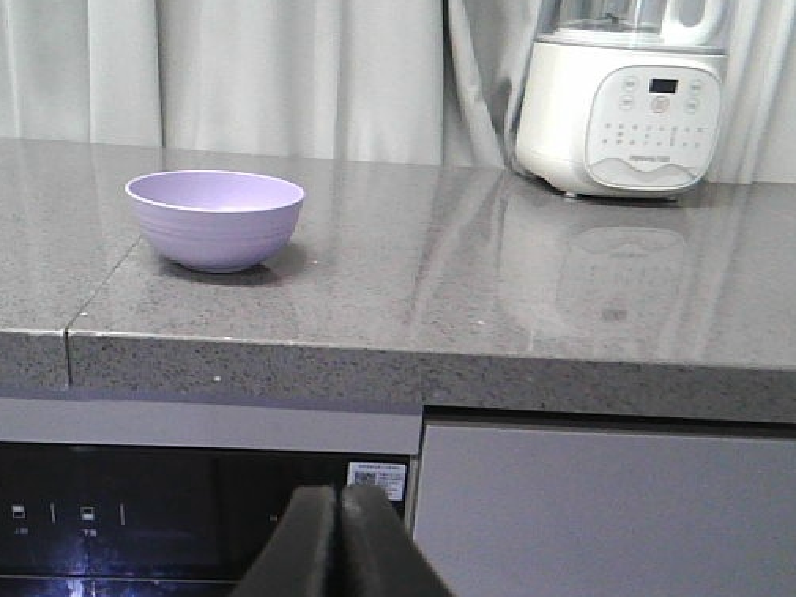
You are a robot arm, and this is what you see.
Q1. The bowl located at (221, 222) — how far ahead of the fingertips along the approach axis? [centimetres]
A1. 43.0 cm.

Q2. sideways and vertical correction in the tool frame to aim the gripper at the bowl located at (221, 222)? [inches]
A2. Left by 3.0 in, down by 1.6 in.

